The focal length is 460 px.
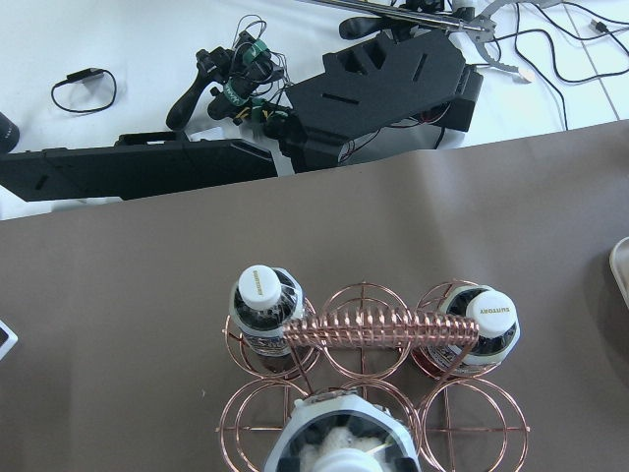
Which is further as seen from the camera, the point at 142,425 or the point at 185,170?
the point at 185,170

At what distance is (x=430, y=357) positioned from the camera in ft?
1.444

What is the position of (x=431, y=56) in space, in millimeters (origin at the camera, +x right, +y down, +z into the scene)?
(166, -258, 647)

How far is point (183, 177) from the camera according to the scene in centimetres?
67.3

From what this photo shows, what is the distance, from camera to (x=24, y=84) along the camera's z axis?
2.805 feet

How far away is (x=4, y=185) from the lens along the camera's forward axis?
0.688 metres

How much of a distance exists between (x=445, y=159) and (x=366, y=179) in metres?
0.110

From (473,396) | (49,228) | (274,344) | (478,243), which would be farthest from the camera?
(49,228)

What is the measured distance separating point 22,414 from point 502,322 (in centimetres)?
54.6

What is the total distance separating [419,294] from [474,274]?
7.2 cm

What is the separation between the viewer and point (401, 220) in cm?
58.9

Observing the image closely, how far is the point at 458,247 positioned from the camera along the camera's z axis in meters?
0.572

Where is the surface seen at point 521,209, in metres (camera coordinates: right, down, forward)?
(0.263, -0.037, 0.583)

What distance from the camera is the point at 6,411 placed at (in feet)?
1.775

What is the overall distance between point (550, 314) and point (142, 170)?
56.8 cm

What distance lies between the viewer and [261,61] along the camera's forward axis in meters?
0.706

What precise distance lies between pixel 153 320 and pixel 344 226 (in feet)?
0.873

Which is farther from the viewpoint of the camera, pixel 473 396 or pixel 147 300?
pixel 147 300

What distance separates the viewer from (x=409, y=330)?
23.7cm

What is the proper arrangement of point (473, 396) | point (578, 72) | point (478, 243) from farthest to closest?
point (578, 72) → point (478, 243) → point (473, 396)

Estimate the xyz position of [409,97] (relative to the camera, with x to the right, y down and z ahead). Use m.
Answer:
(0.128, -0.192, 0.622)

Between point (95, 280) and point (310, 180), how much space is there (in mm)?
308

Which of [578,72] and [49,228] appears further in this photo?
[578,72]
